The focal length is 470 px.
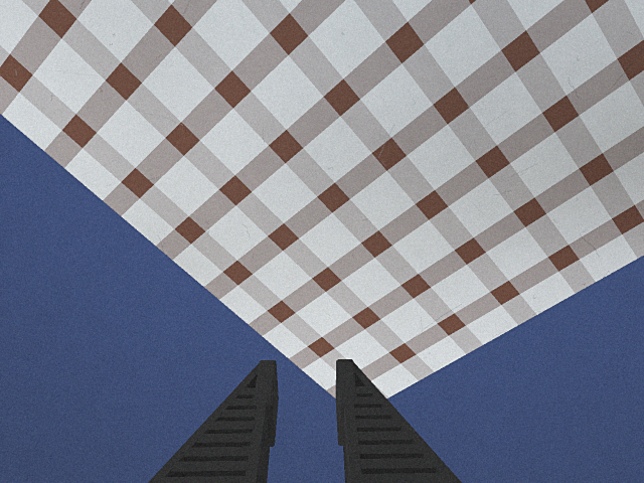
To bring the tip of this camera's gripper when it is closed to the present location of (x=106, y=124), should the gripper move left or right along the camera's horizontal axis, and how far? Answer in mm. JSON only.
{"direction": "left", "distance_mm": 103}

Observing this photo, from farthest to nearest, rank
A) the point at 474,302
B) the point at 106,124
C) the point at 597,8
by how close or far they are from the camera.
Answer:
the point at 474,302 → the point at 106,124 → the point at 597,8

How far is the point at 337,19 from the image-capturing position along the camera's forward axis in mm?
211

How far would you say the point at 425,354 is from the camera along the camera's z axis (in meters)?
0.304

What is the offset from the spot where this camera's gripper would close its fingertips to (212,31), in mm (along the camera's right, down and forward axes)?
(-44, -141, 57)

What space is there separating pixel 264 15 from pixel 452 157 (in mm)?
112

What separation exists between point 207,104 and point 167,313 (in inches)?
50.64

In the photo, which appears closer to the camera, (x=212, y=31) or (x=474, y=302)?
(x=212, y=31)

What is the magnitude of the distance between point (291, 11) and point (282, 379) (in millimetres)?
1439

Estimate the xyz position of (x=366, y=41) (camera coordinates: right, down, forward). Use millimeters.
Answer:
(20, -90, 215)

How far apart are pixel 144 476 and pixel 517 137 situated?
1.998 m

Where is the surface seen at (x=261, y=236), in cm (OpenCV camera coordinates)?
(-3.4, -0.3, 26.6)

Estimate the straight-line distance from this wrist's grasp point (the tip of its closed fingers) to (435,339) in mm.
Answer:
160

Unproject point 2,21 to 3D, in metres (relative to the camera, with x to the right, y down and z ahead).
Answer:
(-0.146, -0.100, 0.216)

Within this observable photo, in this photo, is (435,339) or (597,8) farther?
(435,339)

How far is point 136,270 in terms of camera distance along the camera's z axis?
1.346 metres

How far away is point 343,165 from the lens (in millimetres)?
244

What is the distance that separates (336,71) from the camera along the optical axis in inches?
8.72

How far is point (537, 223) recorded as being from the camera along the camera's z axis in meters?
0.256

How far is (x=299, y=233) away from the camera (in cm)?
26.4

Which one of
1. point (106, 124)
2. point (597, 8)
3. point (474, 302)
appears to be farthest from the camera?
point (474, 302)

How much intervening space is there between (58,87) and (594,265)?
11.69 inches

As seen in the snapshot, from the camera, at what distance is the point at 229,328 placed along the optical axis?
1437 millimetres

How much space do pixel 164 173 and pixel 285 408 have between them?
147.5cm

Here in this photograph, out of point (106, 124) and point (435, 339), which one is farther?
point (435, 339)

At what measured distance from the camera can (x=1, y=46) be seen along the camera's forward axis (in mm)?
222
